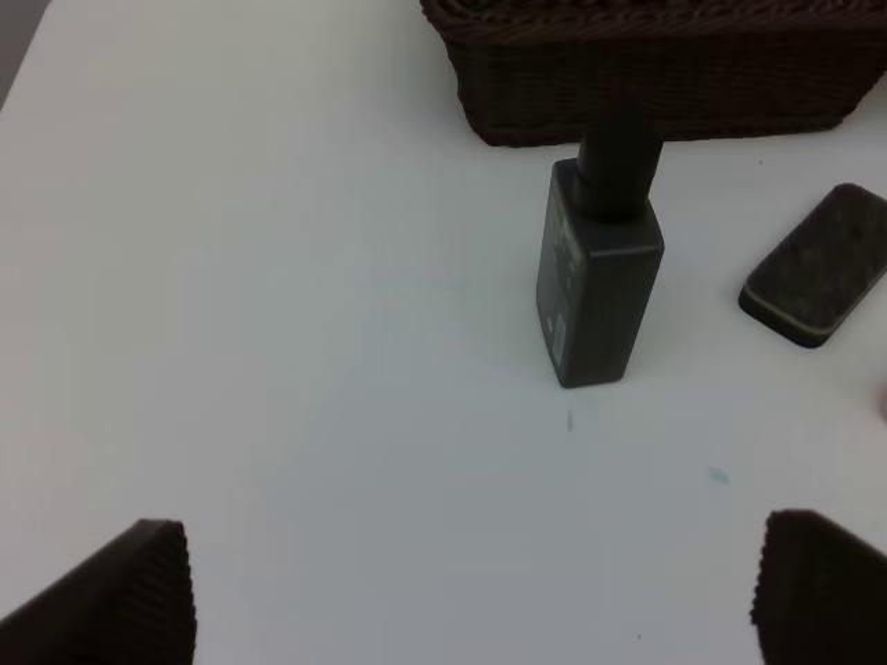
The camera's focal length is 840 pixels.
- From the tips of the fingers, how far forward along the approach axis is the pump bottle @ (599, 277)? (in mm)
- The pump bottle @ (599, 277): 224 millimetres.
- From the tips of the fingers, how far forward along the approach axis is the dark basket @ (652, 83)? (in mm)
- The dark basket @ (652, 83): 388 millimetres.
- Report the dark basket @ (652, 83)'s offset above or below the gripper's aim line in the gripper's own frame. (in mm)
- Offset is 21 millimetres up.
- Measure the sideways offset of the pump bottle @ (599, 277) from the jaws. (in mm)
- 58 millimetres right or so.
- State whether the dark basket @ (652, 83) appears left or right of the gripper.
- It's right for the dark basket @ (652, 83).
